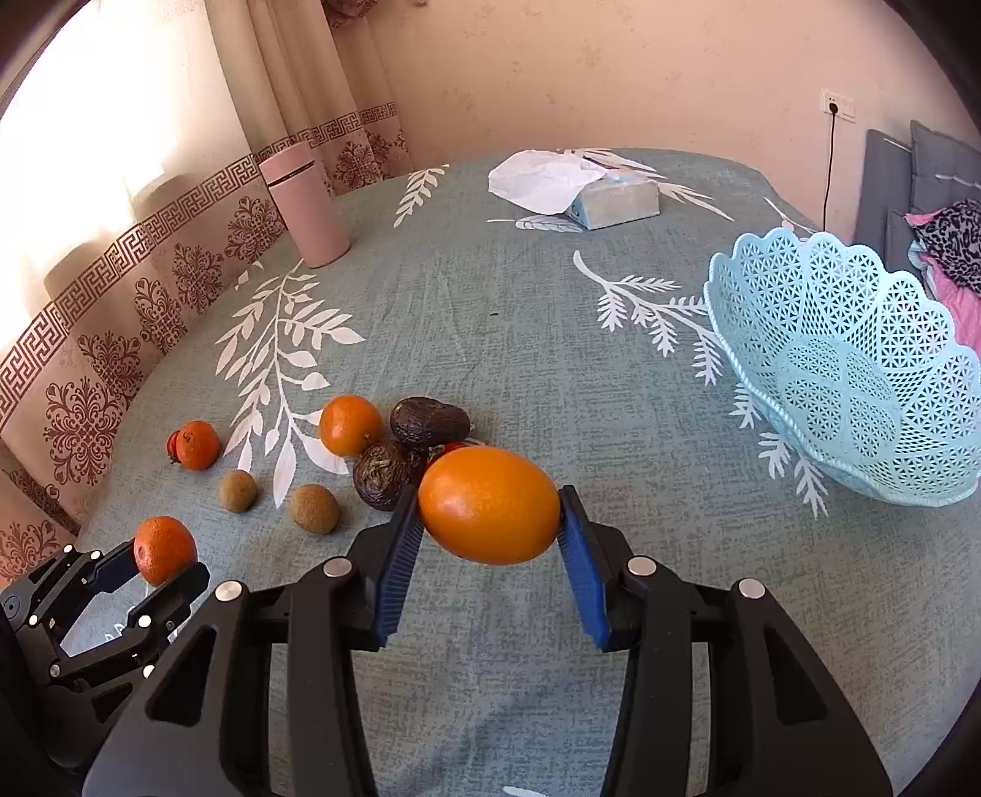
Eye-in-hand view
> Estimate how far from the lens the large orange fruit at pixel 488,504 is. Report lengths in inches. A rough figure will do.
4
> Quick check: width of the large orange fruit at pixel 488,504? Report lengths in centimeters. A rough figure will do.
4
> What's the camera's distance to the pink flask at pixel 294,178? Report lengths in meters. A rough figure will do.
0.33
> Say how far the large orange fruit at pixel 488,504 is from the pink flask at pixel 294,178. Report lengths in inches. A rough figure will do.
17
